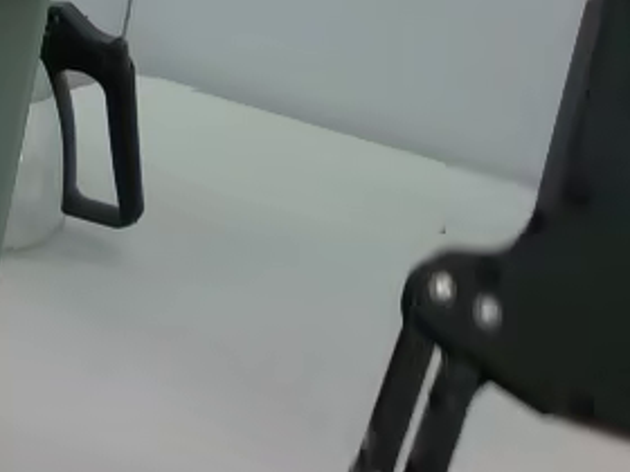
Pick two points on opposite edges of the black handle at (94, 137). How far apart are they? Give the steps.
True size ~ 10.3 cm
Edge pixels: (84, 16), (102, 222)
Size in the image = sqrt((102 - 84)**2 + (222 - 16)**2) = 207 px
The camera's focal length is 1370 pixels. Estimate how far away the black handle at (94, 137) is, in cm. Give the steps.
Depth = focal length * true size / size in the image = 1370 * 10.3 / 207 = 68.2 cm
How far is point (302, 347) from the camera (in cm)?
61.6
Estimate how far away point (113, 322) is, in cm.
60.4
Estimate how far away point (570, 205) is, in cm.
30.6
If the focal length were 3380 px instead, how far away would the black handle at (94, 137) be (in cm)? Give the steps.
Depth = focal length * true size / size in the image = 3380 * 10.3 / 207 = 168.2 cm
